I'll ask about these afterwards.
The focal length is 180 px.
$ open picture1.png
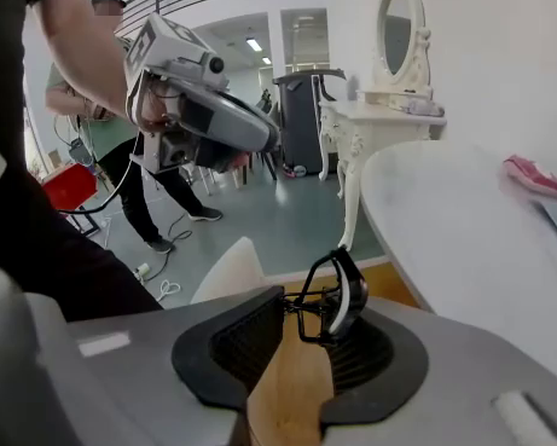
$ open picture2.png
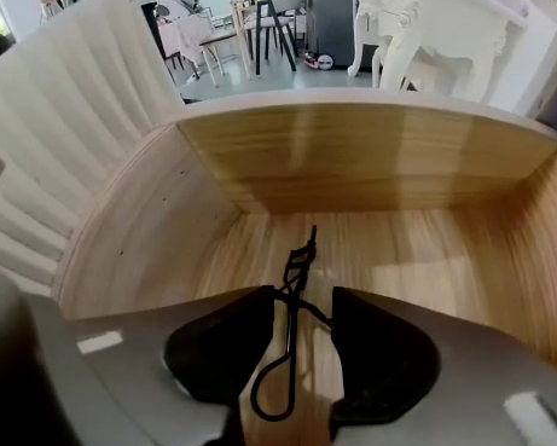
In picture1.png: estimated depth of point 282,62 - 2.38 meters
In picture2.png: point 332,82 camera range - 1.13 meters
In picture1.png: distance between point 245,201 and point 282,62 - 2.55 meters
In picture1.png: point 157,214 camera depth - 1.81 meters
